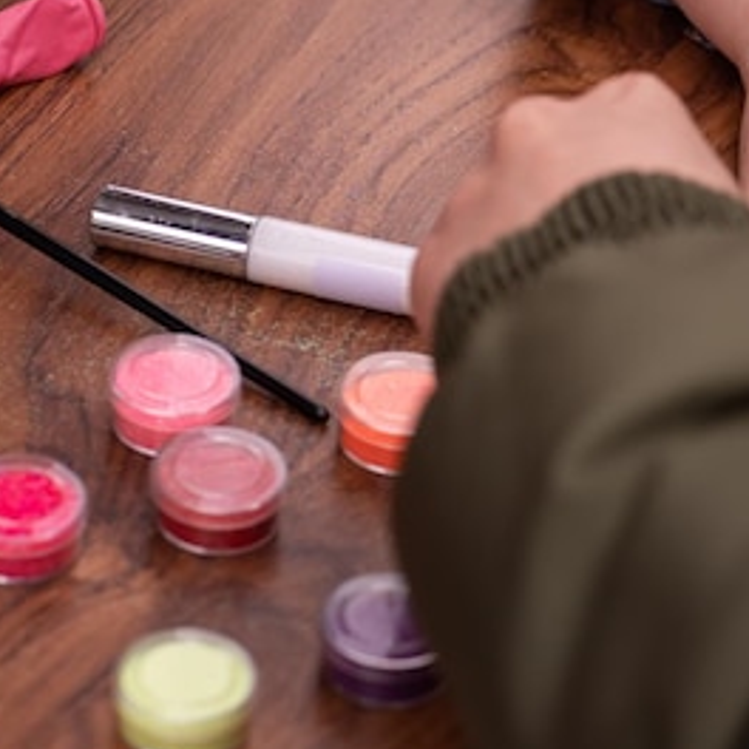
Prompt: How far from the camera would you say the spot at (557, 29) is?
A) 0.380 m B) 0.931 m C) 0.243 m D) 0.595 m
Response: B

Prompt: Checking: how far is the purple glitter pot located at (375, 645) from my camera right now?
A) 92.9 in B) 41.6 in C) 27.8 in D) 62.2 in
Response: C

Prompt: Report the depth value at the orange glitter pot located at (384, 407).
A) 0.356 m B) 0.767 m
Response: B

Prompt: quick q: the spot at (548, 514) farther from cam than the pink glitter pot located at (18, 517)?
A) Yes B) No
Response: B

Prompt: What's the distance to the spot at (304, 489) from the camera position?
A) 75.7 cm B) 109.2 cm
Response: A

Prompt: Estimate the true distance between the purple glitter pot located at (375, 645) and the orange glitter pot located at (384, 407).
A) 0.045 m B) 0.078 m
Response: B

